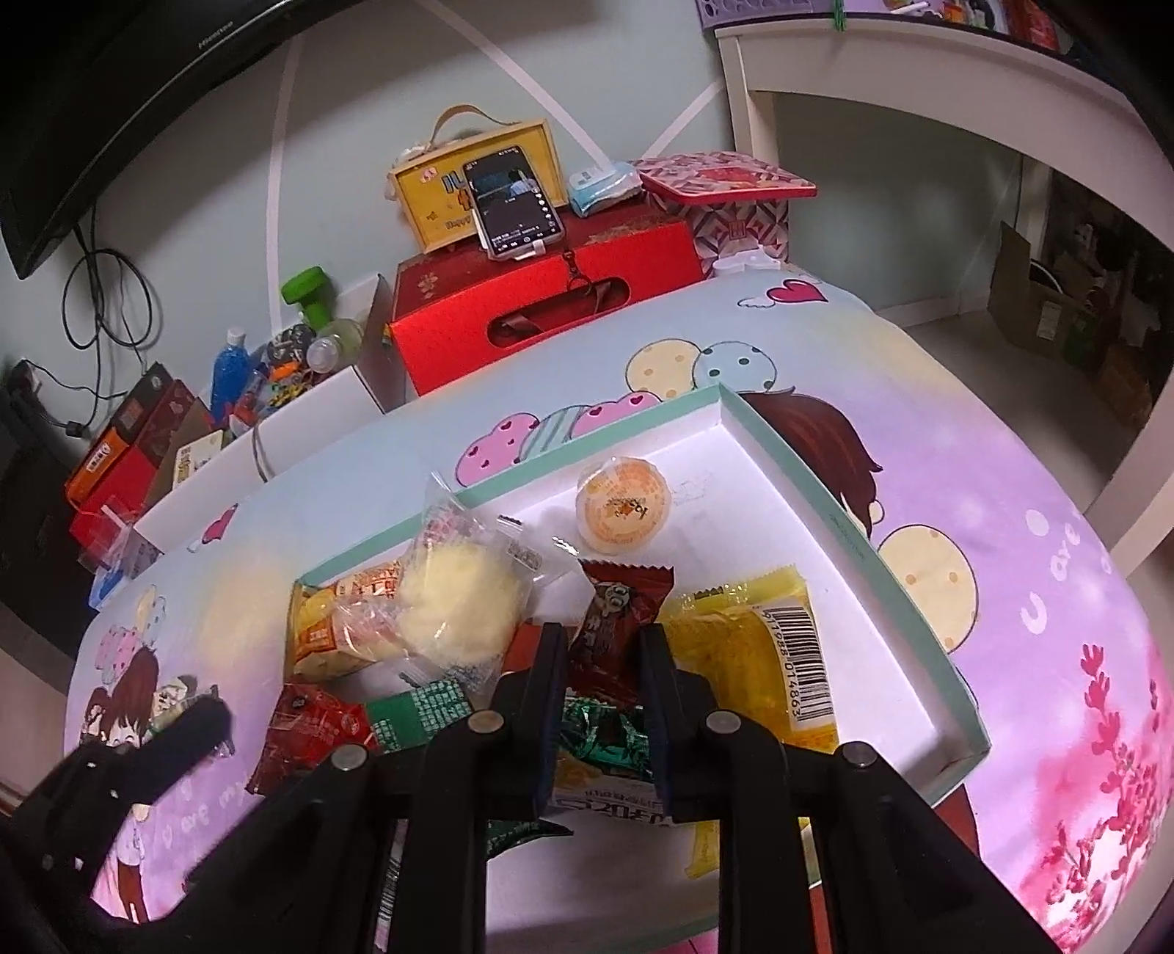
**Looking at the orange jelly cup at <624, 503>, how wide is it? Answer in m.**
0.048 metres

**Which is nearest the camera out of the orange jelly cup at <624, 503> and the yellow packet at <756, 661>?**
the yellow packet

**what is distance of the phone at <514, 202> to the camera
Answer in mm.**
385 millimetres

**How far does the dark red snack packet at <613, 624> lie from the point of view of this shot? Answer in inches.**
4.6 inches

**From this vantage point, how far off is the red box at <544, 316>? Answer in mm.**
419 millimetres

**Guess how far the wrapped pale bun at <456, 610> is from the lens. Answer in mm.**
175 millimetres

